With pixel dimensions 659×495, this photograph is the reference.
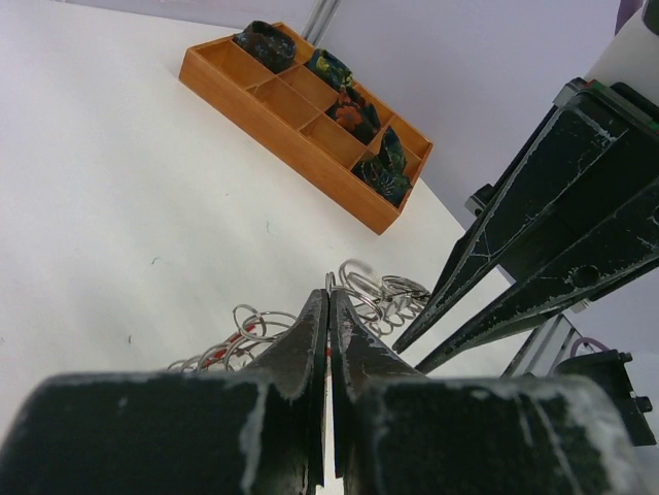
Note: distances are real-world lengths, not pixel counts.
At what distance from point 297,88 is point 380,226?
0.887 feet

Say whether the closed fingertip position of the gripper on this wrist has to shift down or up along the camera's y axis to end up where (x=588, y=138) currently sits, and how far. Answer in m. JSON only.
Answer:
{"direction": "up", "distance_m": 0.057}

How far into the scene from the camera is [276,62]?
1.936 ft

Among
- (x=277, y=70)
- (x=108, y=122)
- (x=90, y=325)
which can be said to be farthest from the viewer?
(x=277, y=70)

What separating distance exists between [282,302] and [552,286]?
0.972 feet

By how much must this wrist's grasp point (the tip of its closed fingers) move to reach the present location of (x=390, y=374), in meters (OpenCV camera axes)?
(0.013, 0.005, -0.073)

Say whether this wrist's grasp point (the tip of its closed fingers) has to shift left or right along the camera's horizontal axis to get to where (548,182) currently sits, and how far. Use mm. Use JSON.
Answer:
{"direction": "right", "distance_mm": 82}

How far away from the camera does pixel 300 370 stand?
77 mm

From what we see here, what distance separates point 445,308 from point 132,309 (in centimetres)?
26.7

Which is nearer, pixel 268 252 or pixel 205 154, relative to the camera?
pixel 268 252

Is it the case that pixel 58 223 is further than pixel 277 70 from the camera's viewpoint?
No

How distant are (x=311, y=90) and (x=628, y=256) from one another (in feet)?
1.89

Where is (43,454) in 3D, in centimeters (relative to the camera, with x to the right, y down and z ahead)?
(-2.2, 1.6, 3.0)

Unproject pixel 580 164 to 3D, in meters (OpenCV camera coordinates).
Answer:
(0.087, -0.029, 0.142)

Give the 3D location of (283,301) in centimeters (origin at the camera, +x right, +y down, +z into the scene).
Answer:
(-5.4, 5.6, 41.4)

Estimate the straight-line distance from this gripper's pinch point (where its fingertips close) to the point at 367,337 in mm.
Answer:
52

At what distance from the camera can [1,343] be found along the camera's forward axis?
0.892 feet

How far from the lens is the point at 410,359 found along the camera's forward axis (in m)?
0.46

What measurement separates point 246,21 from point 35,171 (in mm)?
520

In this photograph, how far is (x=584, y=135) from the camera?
139 millimetres

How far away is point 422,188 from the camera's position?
711 mm

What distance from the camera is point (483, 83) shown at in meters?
0.68

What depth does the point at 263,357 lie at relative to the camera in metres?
0.09

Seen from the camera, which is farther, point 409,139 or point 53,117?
point 409,139

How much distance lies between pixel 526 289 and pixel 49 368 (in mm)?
307

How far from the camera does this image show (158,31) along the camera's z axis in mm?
579

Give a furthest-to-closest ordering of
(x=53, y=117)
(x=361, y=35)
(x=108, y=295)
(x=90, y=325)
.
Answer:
(x=361, y=35), (x=53, y=117), (x=108, y=295), (x=90, y=325)
